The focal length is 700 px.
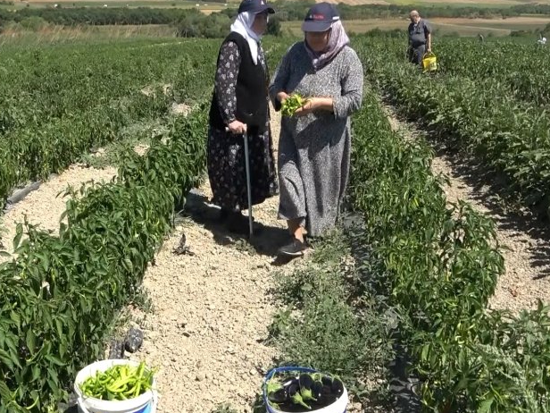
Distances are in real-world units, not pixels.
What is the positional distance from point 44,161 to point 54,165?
0.35 meters

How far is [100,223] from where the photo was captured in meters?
4.15

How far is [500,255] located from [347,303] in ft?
3.51

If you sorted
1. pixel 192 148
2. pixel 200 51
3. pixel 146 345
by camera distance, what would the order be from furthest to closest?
pixel 200 51 > pixel 192 148 > pixel 146 345

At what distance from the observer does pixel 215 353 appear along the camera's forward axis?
412cm

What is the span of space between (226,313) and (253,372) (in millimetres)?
793

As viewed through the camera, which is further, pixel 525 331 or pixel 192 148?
pixel 192 148

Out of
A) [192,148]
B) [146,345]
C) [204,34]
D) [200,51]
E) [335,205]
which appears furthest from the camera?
[204,34]

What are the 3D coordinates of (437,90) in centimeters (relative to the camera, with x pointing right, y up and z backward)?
(250, 179, -1108)

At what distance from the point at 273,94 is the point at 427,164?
1.83 metres

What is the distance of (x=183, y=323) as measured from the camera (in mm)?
4502

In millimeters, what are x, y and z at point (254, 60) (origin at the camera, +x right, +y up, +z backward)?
(-162, 1156, -5540)

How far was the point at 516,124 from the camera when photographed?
290 inches

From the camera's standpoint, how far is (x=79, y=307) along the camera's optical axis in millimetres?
3386

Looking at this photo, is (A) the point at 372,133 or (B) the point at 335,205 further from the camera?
(A) the point at 372,133

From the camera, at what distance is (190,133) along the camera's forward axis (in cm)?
732

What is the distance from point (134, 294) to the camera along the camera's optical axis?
15.2 ft

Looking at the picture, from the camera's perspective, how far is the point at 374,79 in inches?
723

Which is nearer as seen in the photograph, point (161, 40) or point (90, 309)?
point (90, 309)

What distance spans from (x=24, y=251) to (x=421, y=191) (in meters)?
2.78

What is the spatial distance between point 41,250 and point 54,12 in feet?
179

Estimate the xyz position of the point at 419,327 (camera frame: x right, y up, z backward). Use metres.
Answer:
(0.74, -0.63, -3.66)

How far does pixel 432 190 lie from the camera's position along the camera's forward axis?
17.0 ft
